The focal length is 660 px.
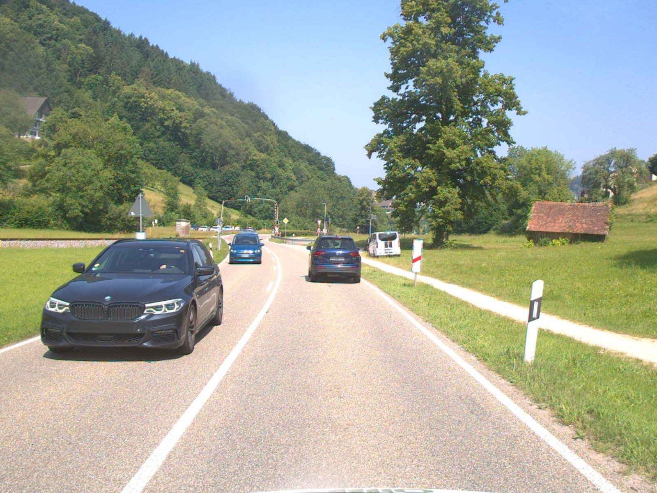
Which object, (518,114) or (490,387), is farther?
(518,114)

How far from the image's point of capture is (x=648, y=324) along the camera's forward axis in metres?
13.1

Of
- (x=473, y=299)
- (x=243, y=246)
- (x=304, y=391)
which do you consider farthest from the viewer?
(x=243, y=246)

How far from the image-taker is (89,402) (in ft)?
20.7

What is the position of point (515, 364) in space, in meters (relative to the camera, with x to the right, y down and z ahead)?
(2.28, 1.36, 8.00)

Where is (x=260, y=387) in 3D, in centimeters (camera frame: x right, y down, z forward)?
(-72, 142, 706)

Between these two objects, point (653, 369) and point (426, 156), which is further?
point (426, 156)

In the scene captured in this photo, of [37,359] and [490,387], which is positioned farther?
[37,359]

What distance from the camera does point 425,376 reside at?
25.1 ft

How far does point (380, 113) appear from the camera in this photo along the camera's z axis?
64.7m

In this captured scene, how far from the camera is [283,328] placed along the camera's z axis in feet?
38.0

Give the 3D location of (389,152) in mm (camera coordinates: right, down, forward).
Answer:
(5674, -8365, 61534)

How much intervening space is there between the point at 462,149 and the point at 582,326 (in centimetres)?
4530

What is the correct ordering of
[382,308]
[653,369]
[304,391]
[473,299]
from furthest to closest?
[473,299] > [382,308] > [653,369] > [304,391]

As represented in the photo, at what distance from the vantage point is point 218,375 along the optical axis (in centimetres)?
768

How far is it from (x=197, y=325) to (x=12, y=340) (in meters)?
2.93

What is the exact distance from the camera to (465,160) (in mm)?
61834

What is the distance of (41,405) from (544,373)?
510cm

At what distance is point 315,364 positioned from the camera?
8.29m

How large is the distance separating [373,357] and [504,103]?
56.9 meters

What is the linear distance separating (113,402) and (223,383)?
4.08ft

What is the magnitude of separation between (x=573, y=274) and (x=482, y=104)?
3767 centimetres

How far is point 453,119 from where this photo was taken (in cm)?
6342
